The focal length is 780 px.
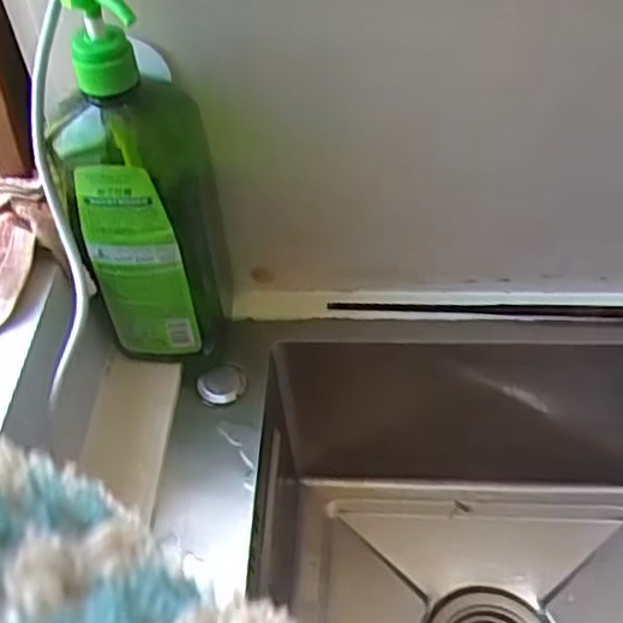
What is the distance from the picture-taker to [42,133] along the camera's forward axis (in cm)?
45.3

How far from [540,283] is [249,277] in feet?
0.76

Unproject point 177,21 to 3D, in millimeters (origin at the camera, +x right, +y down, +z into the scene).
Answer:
(-81, -174, 468)

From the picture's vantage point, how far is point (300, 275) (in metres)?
0.62

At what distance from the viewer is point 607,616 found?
2.161 feet

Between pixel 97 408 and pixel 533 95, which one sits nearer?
pixel 533 95

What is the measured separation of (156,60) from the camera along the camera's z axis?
0.47 metres

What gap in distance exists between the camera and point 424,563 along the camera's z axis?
2.295 feet

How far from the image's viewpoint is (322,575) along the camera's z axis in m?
0.69

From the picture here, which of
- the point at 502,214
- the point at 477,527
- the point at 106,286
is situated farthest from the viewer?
the point at 477,527

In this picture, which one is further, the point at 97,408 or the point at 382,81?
the point at 97,408

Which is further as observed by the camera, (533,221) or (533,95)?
(533,221)

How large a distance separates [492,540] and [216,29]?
500mm

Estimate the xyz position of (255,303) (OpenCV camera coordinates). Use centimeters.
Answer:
(-4.6, -0.7, 62.5)

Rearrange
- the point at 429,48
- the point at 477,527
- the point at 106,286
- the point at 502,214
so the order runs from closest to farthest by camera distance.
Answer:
the point at 429,48 → the point at 106,286 → the point at 502,214 → the point at 477,527

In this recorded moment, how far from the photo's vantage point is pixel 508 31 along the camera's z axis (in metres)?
0.46

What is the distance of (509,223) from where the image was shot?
1.914ft

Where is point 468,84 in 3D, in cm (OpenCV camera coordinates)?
(9.8, -14.1, 49.1)

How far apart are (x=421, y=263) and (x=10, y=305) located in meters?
0.31

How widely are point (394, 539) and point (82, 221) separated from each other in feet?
1.36

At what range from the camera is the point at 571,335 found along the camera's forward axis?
60.6 cm

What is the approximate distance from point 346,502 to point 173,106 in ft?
1.35
